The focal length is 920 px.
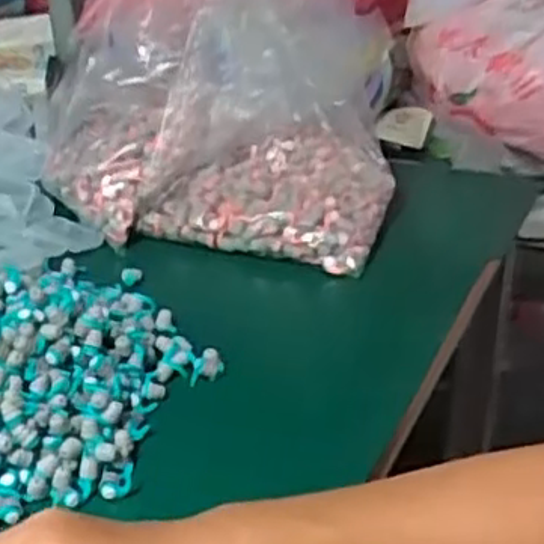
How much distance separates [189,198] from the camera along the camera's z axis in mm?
738

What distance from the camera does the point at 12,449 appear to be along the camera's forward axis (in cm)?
48.4

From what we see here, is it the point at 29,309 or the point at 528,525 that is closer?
the point at 528,525

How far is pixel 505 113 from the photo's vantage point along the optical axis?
2.834ft

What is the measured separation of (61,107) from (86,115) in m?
0.045

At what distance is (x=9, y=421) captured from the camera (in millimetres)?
485

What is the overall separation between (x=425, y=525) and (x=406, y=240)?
475mm

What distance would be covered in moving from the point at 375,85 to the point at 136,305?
14.46 inches

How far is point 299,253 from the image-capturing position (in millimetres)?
684

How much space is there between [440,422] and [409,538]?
51.5cm

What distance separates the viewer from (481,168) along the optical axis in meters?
0.886

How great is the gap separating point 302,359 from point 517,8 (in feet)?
1.220

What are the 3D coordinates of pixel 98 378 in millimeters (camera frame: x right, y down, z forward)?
(-103, 63, 536)

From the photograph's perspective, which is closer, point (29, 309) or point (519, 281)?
point (29, 309)

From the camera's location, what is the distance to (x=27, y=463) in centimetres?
48.7

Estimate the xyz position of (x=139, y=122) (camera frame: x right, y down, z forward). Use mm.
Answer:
(-110, -121, 768)

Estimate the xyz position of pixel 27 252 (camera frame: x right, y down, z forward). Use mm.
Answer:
(-183, -14, 685)

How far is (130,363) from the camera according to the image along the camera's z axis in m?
0.560

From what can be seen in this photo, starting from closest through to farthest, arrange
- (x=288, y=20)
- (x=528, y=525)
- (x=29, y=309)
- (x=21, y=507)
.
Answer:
(x=528, y=525) → (x=21, y=507) → (x=29, y=309) → (x=288, y=20)

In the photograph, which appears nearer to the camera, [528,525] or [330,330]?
[528,525]

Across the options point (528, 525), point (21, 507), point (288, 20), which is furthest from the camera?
point (288, 20)

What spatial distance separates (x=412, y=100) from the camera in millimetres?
962

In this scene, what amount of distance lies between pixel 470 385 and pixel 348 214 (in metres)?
0.263
